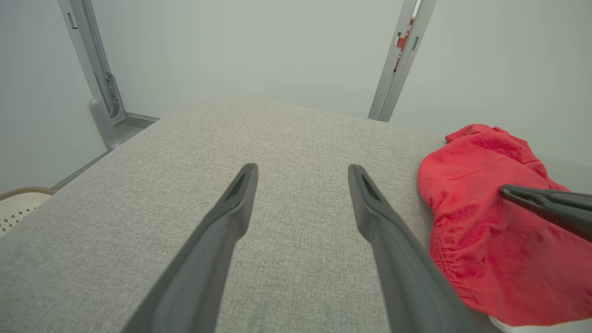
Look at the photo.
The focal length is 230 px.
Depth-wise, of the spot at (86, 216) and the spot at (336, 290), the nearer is the spot at (336, 290).
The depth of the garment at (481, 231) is 18.1 cm.
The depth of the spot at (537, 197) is 17.7 cm.
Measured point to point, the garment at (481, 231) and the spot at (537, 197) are 5.4 cm apart.
